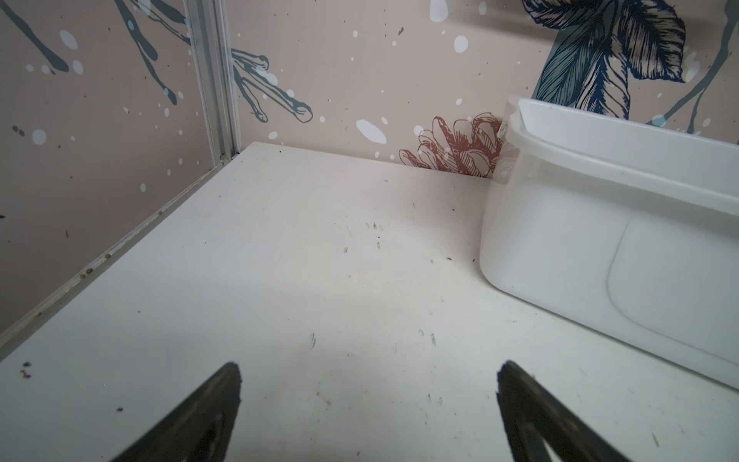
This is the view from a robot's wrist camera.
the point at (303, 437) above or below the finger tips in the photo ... Below.
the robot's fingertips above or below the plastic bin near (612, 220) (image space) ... Below.
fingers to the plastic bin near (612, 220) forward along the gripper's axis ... 10.4 centimeters.
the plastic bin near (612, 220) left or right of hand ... Right.
